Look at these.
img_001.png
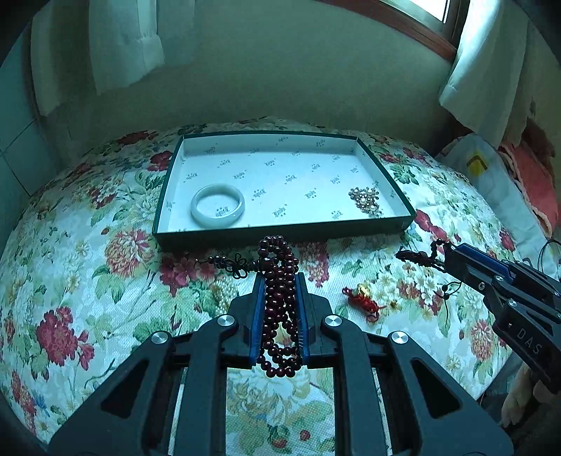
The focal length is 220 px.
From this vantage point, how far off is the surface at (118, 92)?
about 357 mm
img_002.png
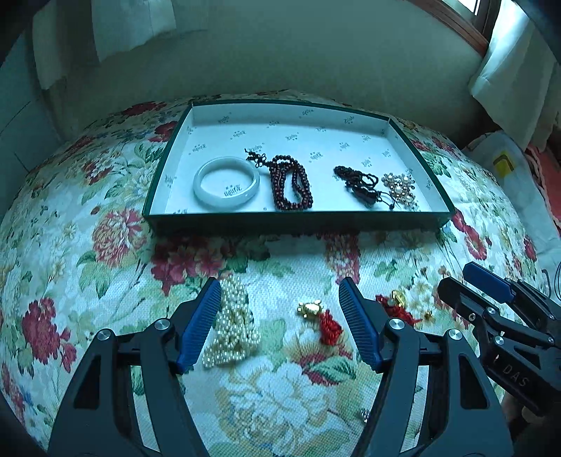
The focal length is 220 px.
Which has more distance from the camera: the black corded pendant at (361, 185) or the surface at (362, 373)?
the black corded pendant at (361, 185)
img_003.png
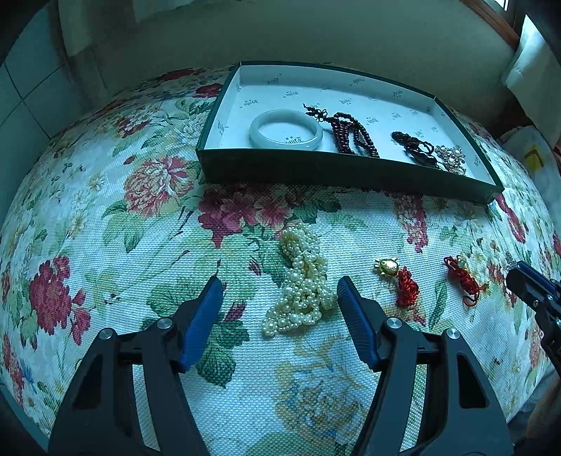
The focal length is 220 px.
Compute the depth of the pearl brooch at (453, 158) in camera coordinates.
about 194 mm
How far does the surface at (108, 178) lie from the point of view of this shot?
about 165 mm
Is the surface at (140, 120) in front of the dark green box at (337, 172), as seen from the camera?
no
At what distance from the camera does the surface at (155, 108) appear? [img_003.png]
about 230 mm
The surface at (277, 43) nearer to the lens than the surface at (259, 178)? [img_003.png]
no
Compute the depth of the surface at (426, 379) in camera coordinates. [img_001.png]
about 43 mm
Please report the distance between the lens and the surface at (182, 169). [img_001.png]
about 310 mm
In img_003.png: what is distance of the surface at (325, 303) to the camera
about 114 mm
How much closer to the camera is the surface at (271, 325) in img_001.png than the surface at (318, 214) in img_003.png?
55 mm
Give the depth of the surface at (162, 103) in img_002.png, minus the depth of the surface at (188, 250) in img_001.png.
145 mm
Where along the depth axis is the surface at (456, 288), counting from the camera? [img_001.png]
about 226 mm
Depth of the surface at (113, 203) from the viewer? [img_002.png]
about 191 mm
